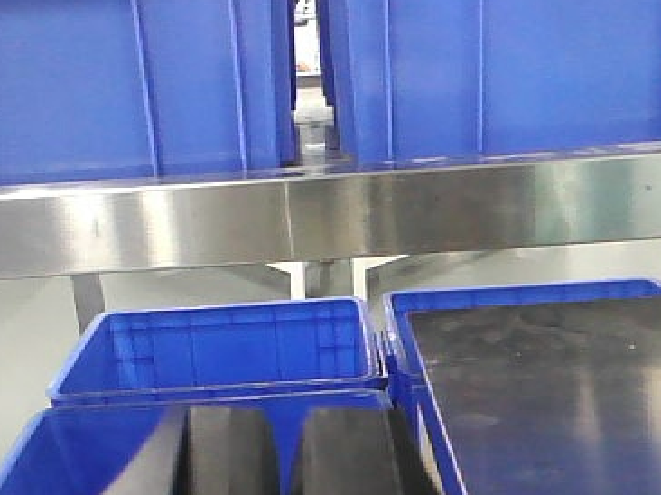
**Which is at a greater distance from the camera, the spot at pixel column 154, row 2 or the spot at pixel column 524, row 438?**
the spot at pixel column 154, row 2

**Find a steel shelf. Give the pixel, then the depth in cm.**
column 241, row 221, 61.1cm

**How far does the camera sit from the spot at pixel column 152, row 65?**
62.6cm

